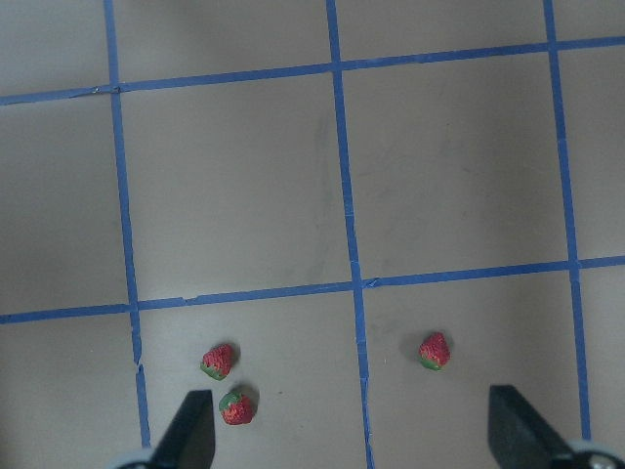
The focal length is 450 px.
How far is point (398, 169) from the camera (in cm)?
49.0
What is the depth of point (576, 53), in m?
0.49
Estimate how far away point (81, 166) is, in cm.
49.1
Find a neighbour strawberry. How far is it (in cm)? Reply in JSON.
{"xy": [235, 405], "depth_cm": 46.5}
